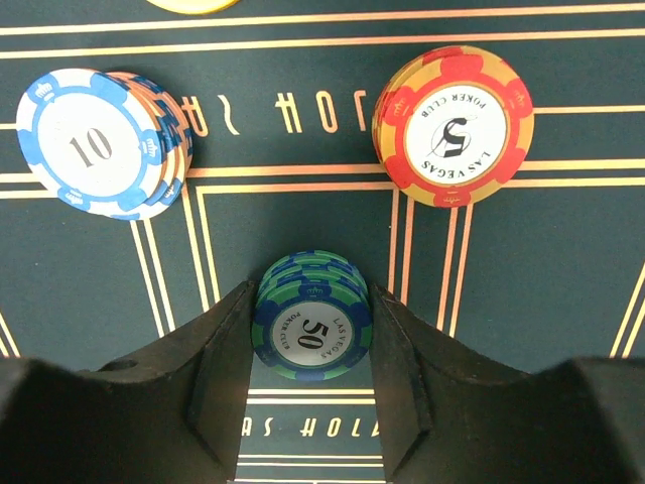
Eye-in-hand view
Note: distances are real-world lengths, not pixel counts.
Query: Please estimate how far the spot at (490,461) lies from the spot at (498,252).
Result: approximately 10.1 centimeters
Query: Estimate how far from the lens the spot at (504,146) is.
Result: approximately 10.4 centimeters
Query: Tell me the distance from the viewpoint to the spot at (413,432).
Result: approximately 7.8 centimeters
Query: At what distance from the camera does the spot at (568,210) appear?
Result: approximately 13.3 centimeters
